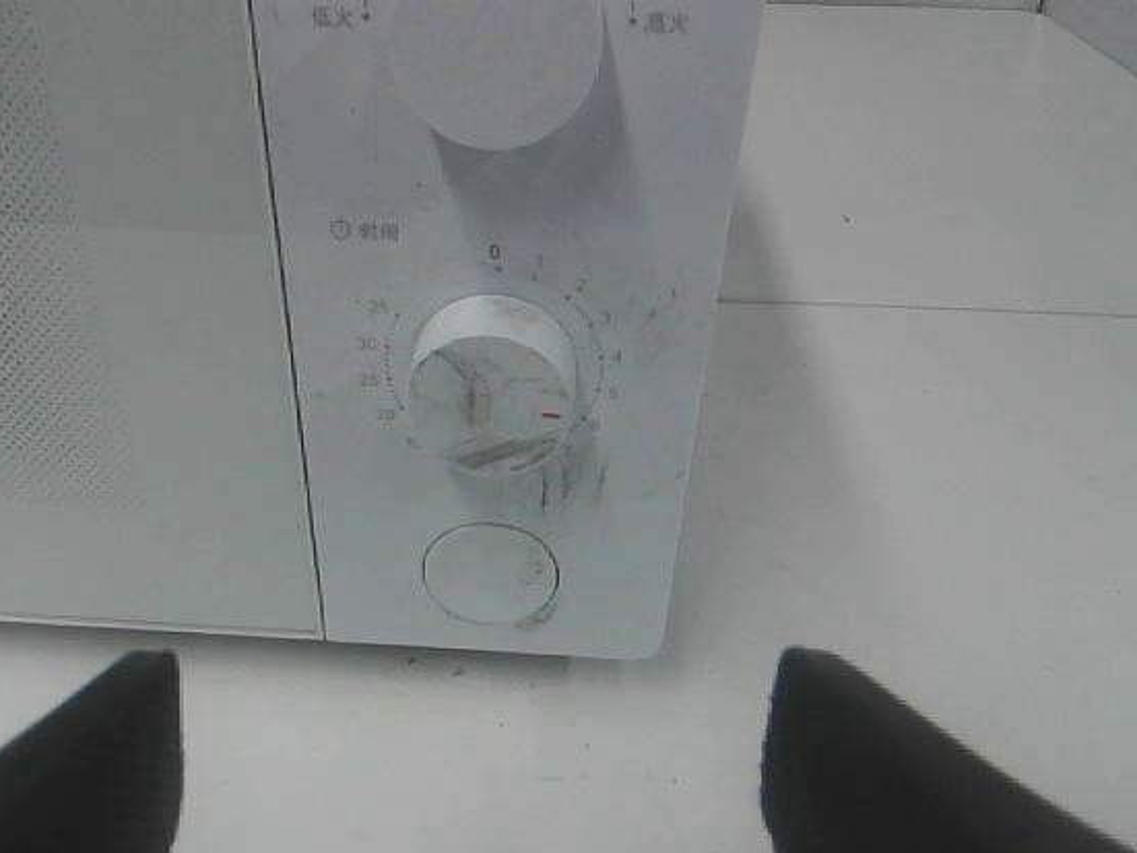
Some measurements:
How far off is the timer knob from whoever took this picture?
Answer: About 215 millimetres
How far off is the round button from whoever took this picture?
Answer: About 269 millimetres
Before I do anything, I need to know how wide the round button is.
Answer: About 36 millimetres
